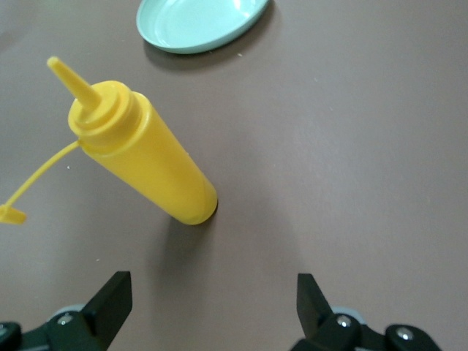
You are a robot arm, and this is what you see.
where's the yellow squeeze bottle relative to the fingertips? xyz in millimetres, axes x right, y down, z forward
(-40, -68, 6)
